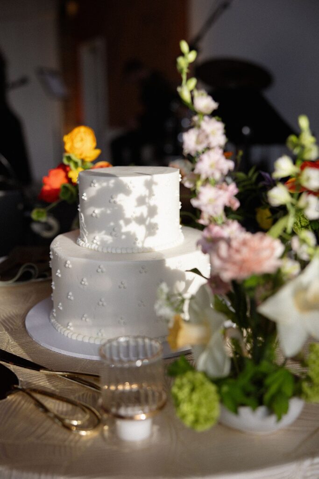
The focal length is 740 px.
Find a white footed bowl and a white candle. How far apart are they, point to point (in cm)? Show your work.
White footed bowl: at (260, 417), depth ≈ 81.5 cm
White candle: at (133, 429), depth ≈ 83.4 cm
Offset across the image ≈ 14.2 cm
Depth offset = 83.4 - 81.5 = 1.9 cm
Straight-line distance = √(offset across the image² + depth offset²) = √(14.2² + 1.9²) = 14.3 cm
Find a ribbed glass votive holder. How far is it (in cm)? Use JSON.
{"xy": [132, 383], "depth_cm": 84.0}
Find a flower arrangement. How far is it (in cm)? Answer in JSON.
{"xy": [69, 170], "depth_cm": 132.3}
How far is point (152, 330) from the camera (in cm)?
111.2
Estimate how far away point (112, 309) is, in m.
1.102
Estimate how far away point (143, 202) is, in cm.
110.3
